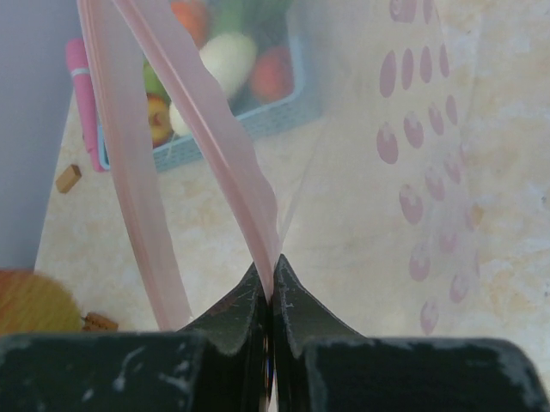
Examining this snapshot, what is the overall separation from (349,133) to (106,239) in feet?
1.359

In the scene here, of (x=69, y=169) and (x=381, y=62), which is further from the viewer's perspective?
(x=69, y=169)

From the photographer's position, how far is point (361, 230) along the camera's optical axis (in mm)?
407

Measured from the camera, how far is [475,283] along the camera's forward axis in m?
0.345

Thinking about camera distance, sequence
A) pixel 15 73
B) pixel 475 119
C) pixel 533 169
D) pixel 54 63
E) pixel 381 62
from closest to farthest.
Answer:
pixel 533 169 → pixel 475 119 → pixel 381 62 → pixel 15 73 → pixel 54 63

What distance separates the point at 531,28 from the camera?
0.343 meters

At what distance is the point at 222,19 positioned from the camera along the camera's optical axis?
0.405 metres

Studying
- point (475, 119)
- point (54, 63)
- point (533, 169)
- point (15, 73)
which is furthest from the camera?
point (54, 63)

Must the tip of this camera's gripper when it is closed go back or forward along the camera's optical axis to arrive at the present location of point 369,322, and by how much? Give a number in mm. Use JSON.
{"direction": "forward", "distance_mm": 235}

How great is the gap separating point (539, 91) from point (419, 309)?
0.234 m

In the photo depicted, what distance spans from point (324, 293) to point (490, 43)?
304 millimetres

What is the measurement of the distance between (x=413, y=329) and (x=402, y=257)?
0.073m

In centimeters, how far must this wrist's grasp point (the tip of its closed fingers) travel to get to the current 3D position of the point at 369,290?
27.2

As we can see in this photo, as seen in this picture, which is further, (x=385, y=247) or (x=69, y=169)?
(x=69, y=169)

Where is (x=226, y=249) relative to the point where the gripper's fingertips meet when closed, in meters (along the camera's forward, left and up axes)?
(0.332, 0.061, -0.034)

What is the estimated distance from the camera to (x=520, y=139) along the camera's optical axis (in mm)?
338

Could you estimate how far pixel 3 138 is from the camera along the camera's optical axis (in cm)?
64.4

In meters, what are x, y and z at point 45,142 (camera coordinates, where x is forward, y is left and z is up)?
(0.703, 0.431, 0.119)

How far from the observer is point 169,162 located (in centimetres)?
50.4

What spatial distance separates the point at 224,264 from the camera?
47.9 cm

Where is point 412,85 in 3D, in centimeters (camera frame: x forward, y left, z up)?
(39.2, -14.6, 12.8)

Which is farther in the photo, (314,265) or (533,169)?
(314,265)

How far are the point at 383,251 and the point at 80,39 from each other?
59.7cm

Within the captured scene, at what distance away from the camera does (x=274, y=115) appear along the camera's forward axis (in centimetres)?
43.1

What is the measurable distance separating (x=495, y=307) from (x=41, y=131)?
2.516ft

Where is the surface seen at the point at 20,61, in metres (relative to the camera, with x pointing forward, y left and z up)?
(0.642, 0.439, 0.249)

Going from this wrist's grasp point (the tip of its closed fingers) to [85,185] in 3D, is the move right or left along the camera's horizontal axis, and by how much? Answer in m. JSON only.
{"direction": "left", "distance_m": 0.318}
